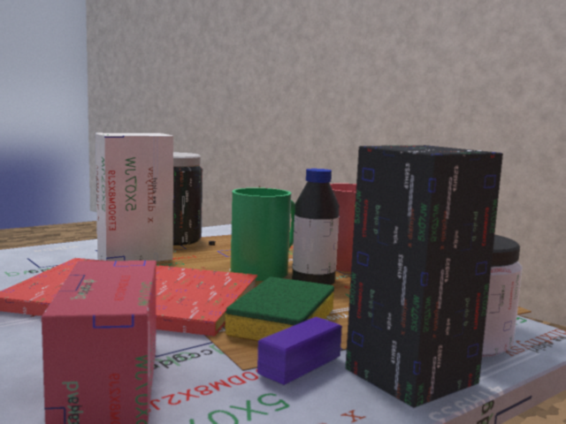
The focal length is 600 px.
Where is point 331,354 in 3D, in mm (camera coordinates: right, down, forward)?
(39, 116, 486)

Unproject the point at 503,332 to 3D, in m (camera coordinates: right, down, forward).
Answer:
(0.187, 0.102, 0.504)

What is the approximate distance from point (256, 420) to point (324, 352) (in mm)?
100

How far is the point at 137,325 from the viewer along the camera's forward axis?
372 mm

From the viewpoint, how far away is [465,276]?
42.9 cm

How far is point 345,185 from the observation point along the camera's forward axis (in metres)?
0.803

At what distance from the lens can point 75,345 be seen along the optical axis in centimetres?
36.8

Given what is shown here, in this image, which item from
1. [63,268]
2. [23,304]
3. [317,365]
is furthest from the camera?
[63,268]

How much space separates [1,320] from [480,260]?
42.9 centimetres

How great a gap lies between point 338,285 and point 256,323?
0.198 m

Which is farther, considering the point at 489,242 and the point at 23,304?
the point at 23,304

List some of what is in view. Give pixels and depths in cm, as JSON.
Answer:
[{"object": "box", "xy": [134, 196], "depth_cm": 74.0}, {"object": "mug", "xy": [261, 231], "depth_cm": 69.4}]

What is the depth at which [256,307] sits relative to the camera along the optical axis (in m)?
0.532

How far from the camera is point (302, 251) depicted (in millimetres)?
688

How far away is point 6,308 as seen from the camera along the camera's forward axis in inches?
22.50

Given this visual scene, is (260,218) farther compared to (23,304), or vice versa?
(260,218)

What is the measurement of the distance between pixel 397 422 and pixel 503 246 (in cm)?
18.7

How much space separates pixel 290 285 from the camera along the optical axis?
60.1 centimetres
